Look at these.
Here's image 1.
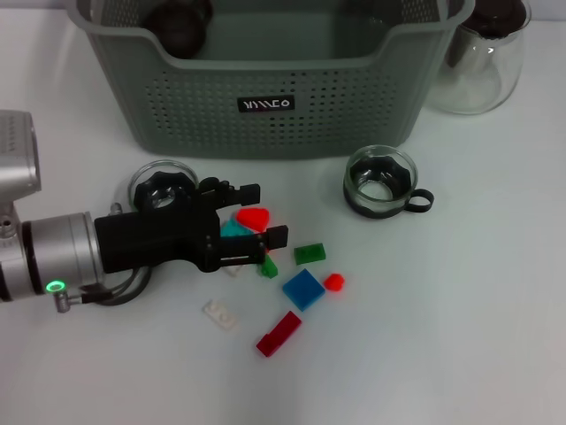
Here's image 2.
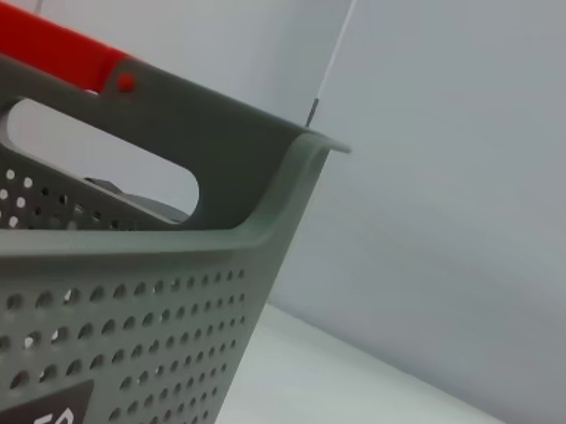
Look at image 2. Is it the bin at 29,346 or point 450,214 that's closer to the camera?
the bin at 29,346
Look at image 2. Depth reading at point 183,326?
approx. 0.281 meters
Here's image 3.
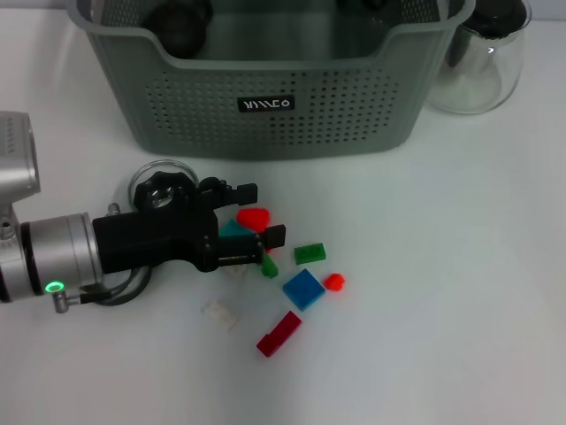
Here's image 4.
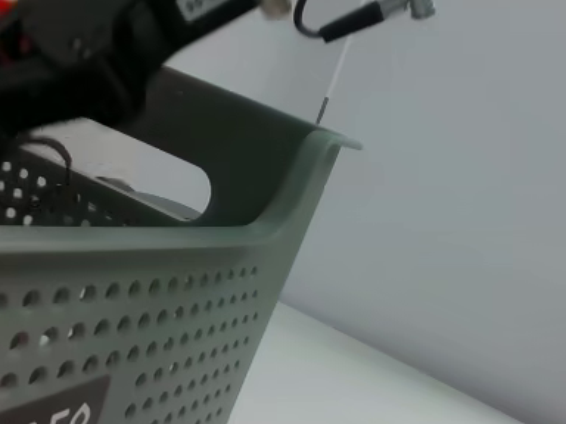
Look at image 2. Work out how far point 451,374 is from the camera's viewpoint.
approx. 0.830 meters
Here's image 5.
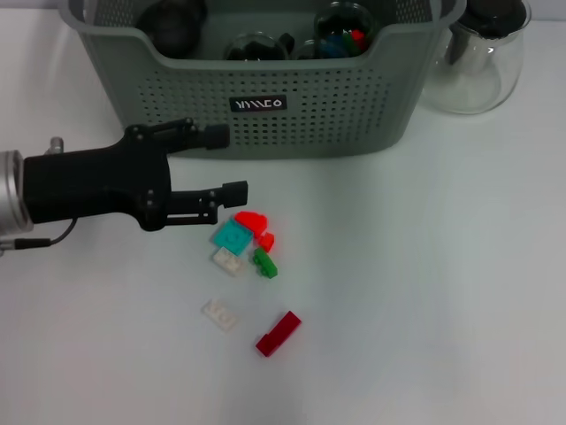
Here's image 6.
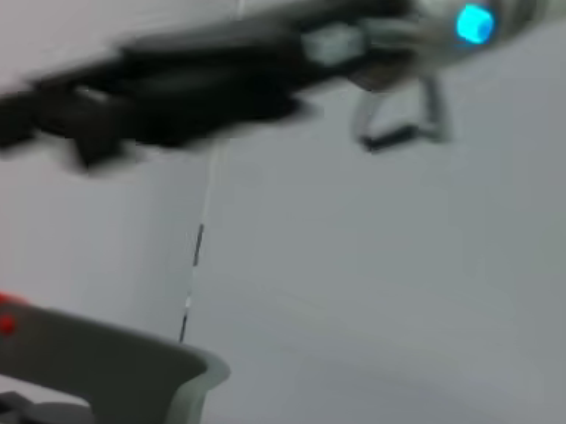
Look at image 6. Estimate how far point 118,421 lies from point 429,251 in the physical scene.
approx. 0.483 meters
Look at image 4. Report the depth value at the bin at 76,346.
approx. 0.221 meters
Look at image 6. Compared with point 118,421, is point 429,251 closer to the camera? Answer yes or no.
no
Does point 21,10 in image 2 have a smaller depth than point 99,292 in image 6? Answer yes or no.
yes
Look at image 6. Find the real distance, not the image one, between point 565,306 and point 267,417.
approx. 0.308 meters
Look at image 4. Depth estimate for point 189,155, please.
approx. 0.408 meters
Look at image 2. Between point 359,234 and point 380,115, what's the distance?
approx. 0.116 meters
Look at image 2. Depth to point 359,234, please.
approx. 0.863 meters
